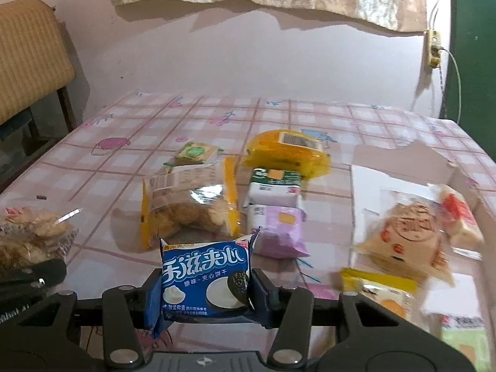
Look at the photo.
The estimated length of the yellow packet at (287, 154) is 99 mm.
The straight-line distance between the small green-labelled packet at (195, 154) and the purple packet at (278, 229) is 166 mm.
A string stretched from the yellow packet at (287, 154) to the orange-printed wrapper at (407, 240) would measure 161 mm.
Comparing how far the yellow packet at (287, 154) and the orange-printed wrapper are from the camera, the farther is the yellow packet.
